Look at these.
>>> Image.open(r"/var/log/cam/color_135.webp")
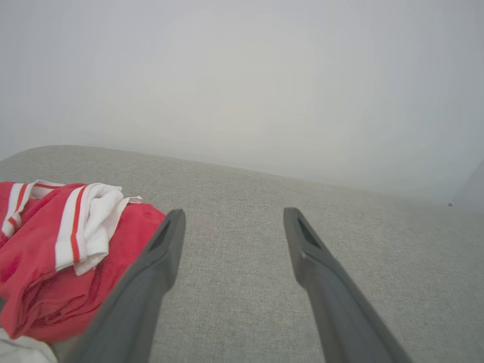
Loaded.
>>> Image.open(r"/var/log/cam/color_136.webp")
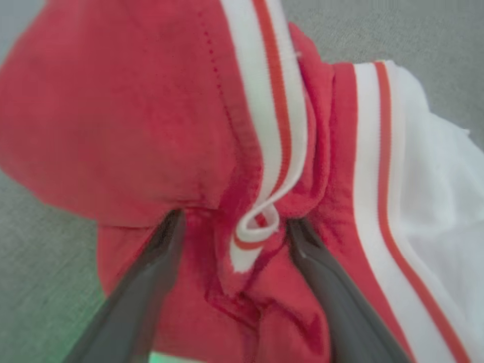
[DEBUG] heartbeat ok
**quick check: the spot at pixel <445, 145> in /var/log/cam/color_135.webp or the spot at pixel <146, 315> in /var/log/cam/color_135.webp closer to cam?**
The spot at pixel <146, 315> in /var/log/cam/color_135.webp.

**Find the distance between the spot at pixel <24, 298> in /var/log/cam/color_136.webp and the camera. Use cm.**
Approximately 11.1 centimeters.

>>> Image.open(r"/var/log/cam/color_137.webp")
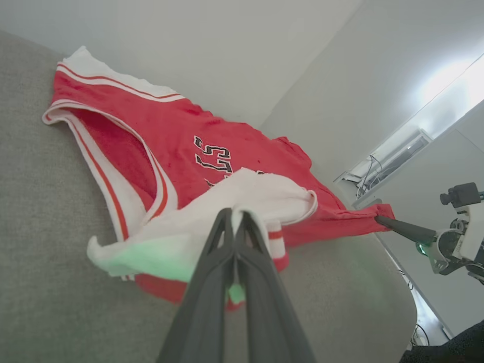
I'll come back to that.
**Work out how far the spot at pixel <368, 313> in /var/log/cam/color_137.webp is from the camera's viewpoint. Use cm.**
Approximately 33.7 centimeters.

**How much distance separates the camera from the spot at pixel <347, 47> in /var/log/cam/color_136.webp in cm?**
Approximately 18.8 centimeters.

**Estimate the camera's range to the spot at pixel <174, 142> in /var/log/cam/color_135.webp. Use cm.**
Approximately 56.6 centimeters.

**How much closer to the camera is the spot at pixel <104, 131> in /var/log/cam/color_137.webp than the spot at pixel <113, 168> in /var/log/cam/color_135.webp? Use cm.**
15.0 centimeters.

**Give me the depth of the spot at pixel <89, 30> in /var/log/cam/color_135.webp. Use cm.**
Approximately 43.8 centimeters.

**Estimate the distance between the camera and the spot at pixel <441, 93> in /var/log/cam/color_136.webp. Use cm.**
Approximately 17.3 centimeters.

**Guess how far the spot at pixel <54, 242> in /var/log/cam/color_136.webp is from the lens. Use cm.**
Approximately 12.3 centimeters.

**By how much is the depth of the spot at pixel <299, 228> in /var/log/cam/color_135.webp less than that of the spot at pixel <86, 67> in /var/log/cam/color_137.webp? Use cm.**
19.5 centimeters.

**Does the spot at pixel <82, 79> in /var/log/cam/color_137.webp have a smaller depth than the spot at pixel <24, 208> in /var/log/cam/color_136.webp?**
Nope.

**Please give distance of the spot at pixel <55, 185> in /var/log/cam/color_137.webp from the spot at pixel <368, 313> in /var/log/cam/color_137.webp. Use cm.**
Approximately 38.5 centimeters.

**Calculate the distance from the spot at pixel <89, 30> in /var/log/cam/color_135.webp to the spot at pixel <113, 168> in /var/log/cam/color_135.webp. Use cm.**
Approximately 27.5 centimeters.

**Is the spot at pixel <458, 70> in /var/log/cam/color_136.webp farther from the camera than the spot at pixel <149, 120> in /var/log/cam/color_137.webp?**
Nope.

